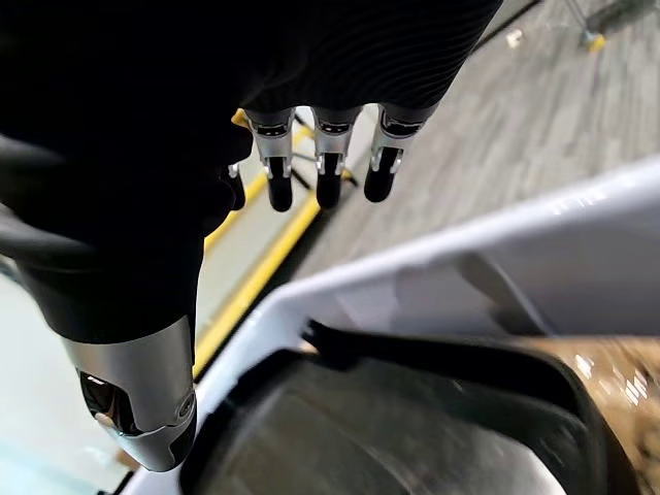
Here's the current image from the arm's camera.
Depth of pixel (x=570, y=254) from the viewer?
A. 0.19 m B. 0.09 m C. 0.04 m D. 0.39 m
A.
Can you tell how far pixel (x=396, y=293) is from the camera?
A. 0.20 m B. 0.32 m C. 0.49 m D. 0.77 m
B.
Give me the range from the camera to pixel (x=475, y=417).
A. 0.39 m B. 0.27 m C. 0.19 m D. 0.13 m
C.
What depth does the camera see pixel (x=519, y=427) at?
A. 0.26 m B. 0.17 m
B.
Tell me how far into the scene pixel (x=456, y=420) sits, measured from the camera.
A. 0.09 m B. 0.20 m C. 0.04 m
B.
